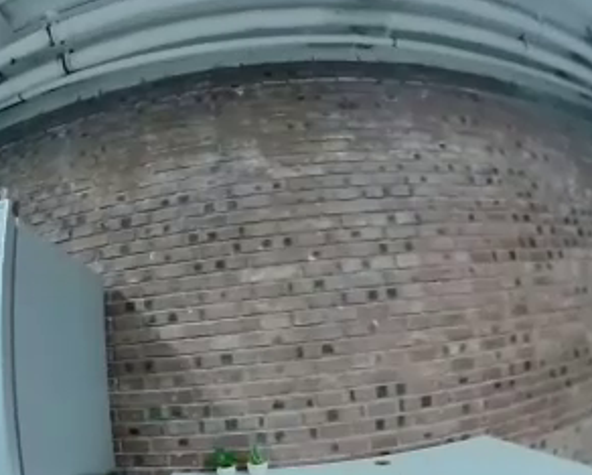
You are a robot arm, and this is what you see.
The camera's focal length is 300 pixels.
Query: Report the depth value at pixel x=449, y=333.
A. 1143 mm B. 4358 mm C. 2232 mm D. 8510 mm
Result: A. 1143 mm
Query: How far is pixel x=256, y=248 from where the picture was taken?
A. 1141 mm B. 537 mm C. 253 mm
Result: A. 1141 mm
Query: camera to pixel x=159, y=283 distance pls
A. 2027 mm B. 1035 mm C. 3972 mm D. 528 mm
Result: B. 1035 mm
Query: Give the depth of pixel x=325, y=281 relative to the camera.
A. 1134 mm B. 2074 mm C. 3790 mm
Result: A. 1134 mm
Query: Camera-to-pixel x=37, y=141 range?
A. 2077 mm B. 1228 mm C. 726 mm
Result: B. 1228 mm
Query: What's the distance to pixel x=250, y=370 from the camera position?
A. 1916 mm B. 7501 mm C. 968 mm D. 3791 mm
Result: C. 968 mm
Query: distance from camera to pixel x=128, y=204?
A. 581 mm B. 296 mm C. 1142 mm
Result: C. 1142 mm
